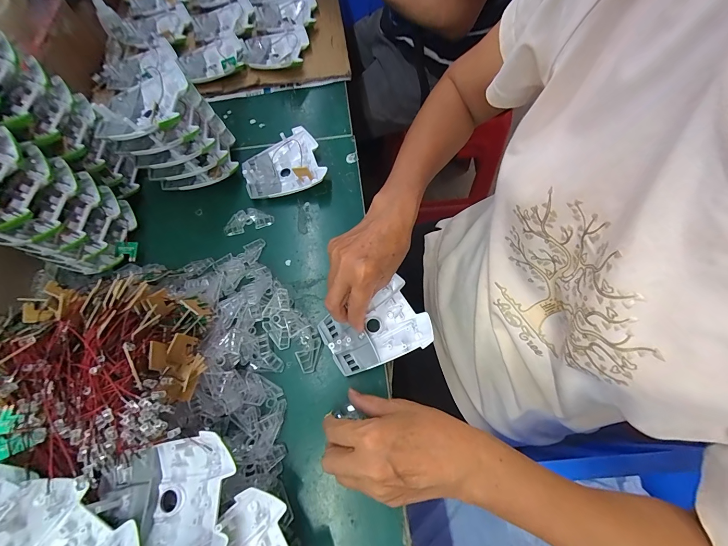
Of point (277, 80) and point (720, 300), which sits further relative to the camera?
point (277, 80)

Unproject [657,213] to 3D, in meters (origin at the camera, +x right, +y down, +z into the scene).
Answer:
(0.165, -0.033, 0.177)

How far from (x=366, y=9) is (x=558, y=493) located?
3.251ft

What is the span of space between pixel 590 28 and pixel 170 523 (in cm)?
46.7

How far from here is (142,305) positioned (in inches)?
11.85

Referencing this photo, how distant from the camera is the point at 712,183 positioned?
6.14 inches

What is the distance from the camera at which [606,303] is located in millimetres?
213

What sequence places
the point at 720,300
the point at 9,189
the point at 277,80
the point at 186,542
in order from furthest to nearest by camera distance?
the point at 277,80 > the point at 9,189 > the point at 186,542 > the point at 720,300

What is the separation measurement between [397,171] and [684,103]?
0.748 feet

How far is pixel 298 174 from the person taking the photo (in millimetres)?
430

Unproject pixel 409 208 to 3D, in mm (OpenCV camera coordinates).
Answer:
(47, -67, 324)

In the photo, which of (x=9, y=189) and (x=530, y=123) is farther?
(x=9, y=189)

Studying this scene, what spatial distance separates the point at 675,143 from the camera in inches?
6.45

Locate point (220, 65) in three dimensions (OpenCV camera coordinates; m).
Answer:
(-0.238, -0.344, 0.522)

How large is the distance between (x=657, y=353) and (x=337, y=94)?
511 mm

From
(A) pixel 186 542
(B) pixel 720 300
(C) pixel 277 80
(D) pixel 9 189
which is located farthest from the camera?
(C) pixel 277 80

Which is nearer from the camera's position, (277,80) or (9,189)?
(9,189)

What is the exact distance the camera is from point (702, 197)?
161mm

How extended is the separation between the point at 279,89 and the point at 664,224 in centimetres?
54.3

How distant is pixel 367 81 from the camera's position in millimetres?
701

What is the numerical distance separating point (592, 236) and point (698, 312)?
75 millimetres

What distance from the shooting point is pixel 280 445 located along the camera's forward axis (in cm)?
31.9

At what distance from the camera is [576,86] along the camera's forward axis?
0.743 feet
